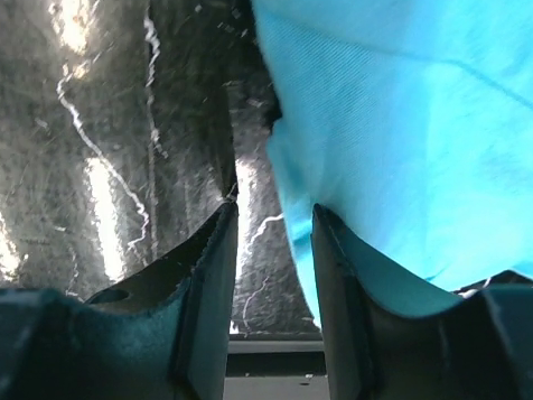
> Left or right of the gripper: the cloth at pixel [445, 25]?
right
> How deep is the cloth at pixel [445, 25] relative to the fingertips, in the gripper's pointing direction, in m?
0.015 m
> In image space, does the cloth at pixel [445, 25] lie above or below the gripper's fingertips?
above
